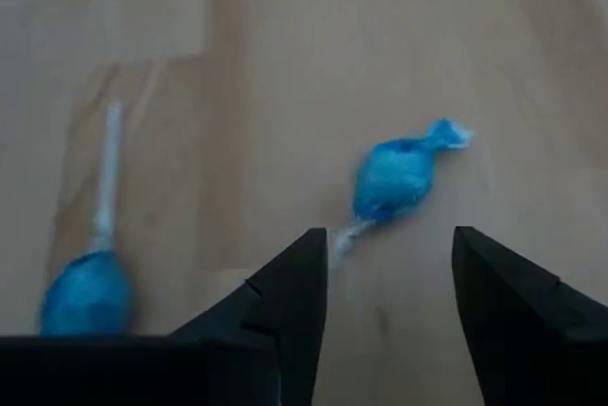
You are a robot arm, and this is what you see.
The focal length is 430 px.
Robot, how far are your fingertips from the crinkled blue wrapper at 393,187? about 0.018 meters
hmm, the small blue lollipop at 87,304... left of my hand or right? left
